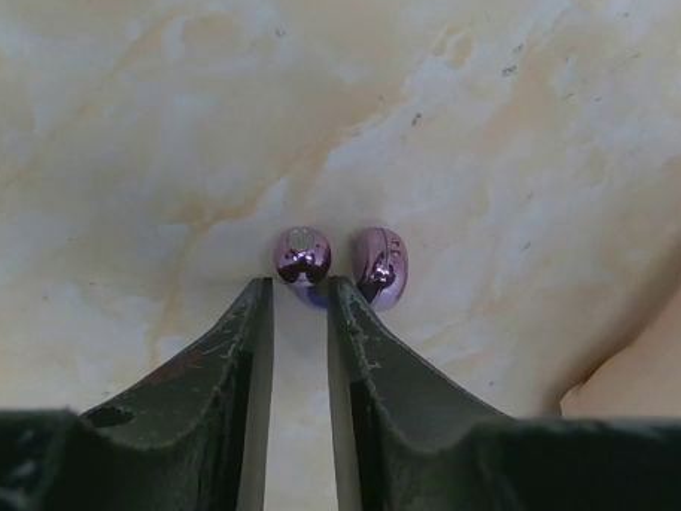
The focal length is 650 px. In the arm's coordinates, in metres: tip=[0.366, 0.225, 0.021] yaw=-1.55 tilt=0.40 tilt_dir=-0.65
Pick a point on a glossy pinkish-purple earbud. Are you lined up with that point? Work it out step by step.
Glossy pinkish-purple earbud: pixel (379, 261)
Where the gripper would land: (299, 294)
Error right in the image ~ 0.017 m
Error up in the image ~ 0.009 m
Image right, in the arm's axes = (cos(yaw), sin(yaw)) = (cos(-1.55), sin(-1.55)) = (0.021, -1.000)
Image up, in the arm's axes = (-sin(yaw), cos(yaw)) = (1.000, 0.021)
Move = error right * image right + error up * image up = 0.017 * (0.021, -1.000) + 0.009 * (1.000, 0.021) = (0.009, -0.017) m
Target = tip + move = (0.366, 0.225) + (0.009, -0.017) = (0.375, 0.208) m
Distance to move = sqrt(0.009**2 + (-0.017)**2) = 0.019 m
Lined up (within 0.02 m)? 0.019 < 0.02, so yes
